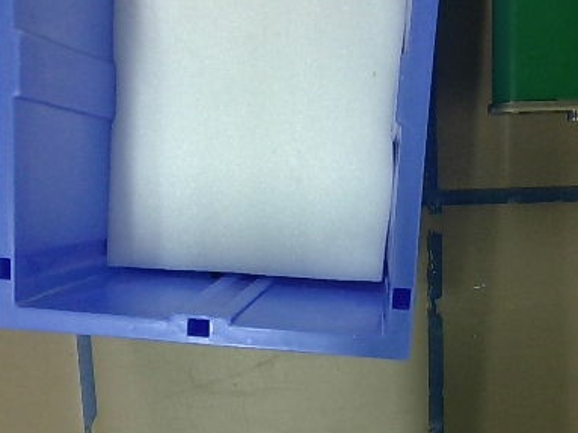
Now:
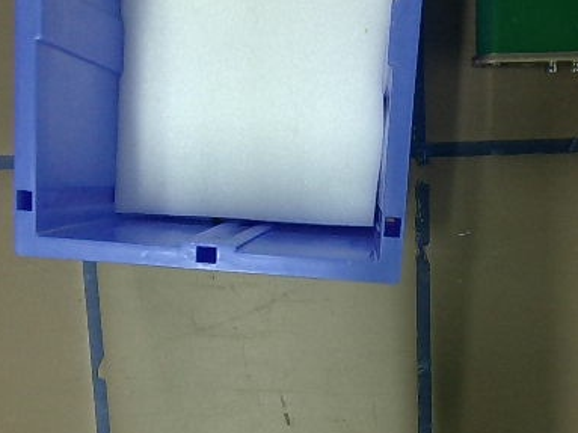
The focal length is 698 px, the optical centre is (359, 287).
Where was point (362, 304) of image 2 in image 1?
[371, 360]
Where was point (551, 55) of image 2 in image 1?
[574, 103]
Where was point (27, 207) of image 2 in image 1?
[5, 275]
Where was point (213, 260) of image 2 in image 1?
[206, 333]
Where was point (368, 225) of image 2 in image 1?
[377, 280]
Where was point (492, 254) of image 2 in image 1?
[510, 308]
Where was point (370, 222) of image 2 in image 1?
[378, 277]
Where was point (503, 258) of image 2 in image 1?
[521, 313]
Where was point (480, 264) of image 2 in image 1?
[497, 319]
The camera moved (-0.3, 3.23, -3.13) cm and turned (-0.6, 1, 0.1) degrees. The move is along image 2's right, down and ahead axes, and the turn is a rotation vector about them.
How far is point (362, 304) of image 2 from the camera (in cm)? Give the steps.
In image 1: (371, 360)
Lens distortion: small
Without the rotation = (371, 360) rotated by (0.6, -1, -0.1) degrees = (359, 353)
Disparity in y = 353 - 304 = 49 px
Pixels from centre = 353 - 287 = 66 px
Depth = (focal length * move down - pixels from centre * move ahead) / disparity = (698 * 3.23 - 66 * (-3.13)) / 49 = (2254.54 - (-206.58)) / 49 = 2461.12 / 49 = 50.2 cm
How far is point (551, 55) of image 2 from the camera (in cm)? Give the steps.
In image 1: (574, 103)
Lens distortion: small
Without the rotation = (574, 103) rotated by (0.6, -1, -0.1) degrees = (561, 96)
Disparity in y = 96 - 55 = 41 px
Pixels from centre = 96 - 287 = -191 px
Depth = (focal length * move down - pixels from centre * move ahead) / disparity = (698 * 3.23 - (-191) * (-3.13)) / 41 = (2254.54 - 597.83) / 41 = 1656.71 / 41 = 40.4 cm
